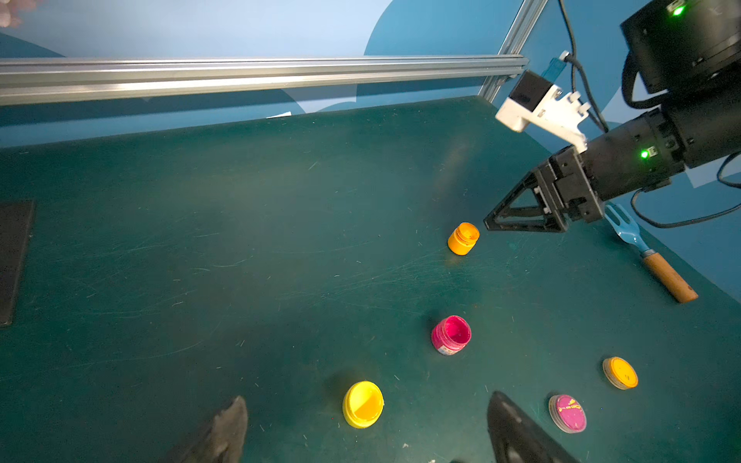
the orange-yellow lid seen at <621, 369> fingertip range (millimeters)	389
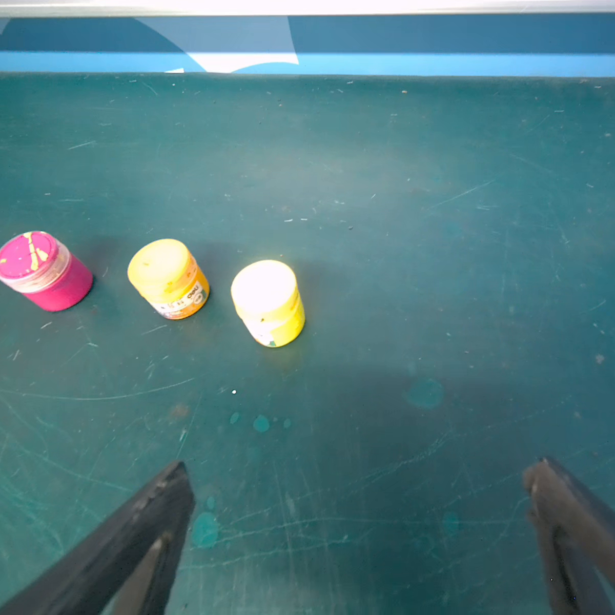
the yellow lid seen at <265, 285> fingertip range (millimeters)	109
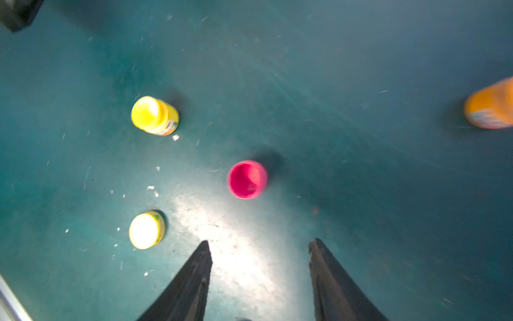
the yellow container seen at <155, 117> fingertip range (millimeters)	156
